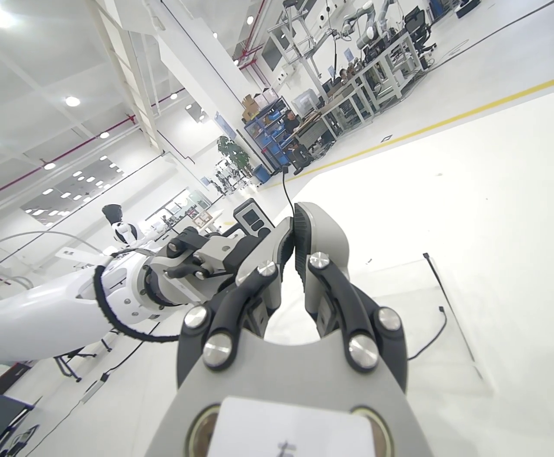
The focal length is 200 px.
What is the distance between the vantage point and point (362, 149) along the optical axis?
2810 mm

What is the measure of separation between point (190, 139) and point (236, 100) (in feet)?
8.66

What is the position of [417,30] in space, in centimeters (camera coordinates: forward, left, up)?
(376.9, -243.0, 358.5)

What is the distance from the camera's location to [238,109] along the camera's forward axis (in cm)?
448.7

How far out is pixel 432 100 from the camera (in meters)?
2.48

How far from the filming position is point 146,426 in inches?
52.84

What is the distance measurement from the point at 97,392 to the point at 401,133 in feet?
15.81

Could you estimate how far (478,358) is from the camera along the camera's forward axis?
0.15m

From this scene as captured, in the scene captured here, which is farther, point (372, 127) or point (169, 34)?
point (169, 34)

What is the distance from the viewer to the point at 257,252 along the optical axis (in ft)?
0.32

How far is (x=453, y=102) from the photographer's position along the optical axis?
207.4 cm

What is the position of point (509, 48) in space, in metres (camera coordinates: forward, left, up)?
(2.167, -2.453, 1.884)

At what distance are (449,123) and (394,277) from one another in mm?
2284

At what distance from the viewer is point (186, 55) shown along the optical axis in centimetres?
397.0

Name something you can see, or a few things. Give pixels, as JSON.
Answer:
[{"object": "thin black zip tie", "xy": [285, 171]}]

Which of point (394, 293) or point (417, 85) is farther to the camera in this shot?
point (417, 85)

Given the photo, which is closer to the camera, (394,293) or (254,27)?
(394,293)

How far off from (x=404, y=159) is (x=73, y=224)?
8.01 metres
